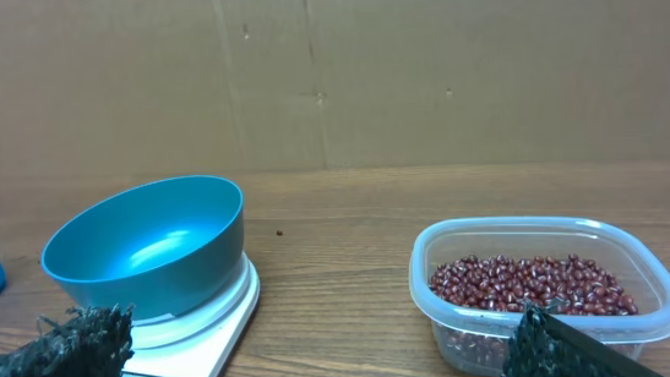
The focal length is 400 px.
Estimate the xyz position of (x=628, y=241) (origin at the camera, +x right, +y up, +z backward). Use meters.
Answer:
(0.209, -0.038, -0.287)

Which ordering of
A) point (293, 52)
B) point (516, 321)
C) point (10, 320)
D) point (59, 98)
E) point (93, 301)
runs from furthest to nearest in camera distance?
1. point (59, 98)
2. point (293, 52)
3. point (10, 320)
4. point (93, 301)
5. point (516, 321)

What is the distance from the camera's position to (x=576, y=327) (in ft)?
0.751

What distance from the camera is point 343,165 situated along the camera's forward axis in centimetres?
64.8

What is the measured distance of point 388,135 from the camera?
0.611 meters

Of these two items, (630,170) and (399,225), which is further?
(630,170)

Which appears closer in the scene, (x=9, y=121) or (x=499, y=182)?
(x=499, y=182)

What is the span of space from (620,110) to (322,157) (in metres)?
0.419

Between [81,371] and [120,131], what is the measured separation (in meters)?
0.725

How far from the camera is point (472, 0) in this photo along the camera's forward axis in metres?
0.511

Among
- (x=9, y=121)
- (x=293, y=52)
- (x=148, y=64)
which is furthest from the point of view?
(x=9, y=121)

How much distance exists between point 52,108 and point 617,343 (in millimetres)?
869

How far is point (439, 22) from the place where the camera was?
20.82 inches

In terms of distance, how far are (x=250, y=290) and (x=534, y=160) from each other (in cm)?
44.9

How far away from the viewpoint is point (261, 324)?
0.355 m

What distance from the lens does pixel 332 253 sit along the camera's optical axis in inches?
17.37

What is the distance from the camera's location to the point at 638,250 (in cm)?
27.7

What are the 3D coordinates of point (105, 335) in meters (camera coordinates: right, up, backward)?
(-0.049, -0.032, -0.084)

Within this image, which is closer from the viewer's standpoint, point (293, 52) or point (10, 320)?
point (10, 320)

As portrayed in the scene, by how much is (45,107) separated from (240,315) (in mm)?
643

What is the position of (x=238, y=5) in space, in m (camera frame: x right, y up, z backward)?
(-0.141, 0.266, -0.569)

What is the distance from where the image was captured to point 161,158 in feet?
2.332

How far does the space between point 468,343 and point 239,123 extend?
505 millimetres
